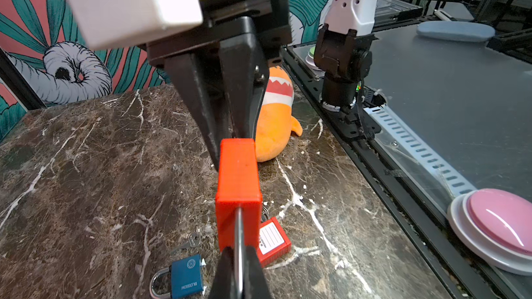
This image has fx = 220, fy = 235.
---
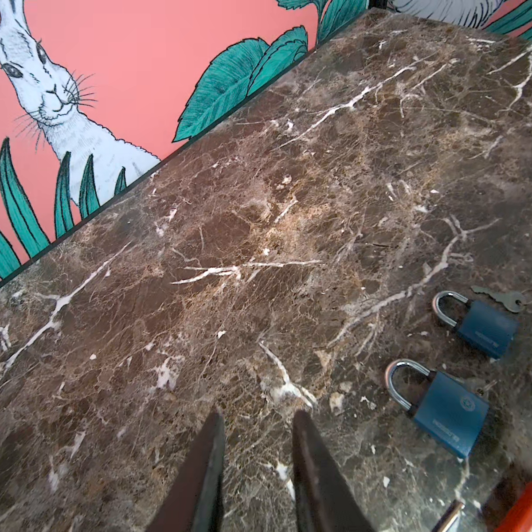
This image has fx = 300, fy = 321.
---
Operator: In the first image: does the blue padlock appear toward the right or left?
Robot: Left.
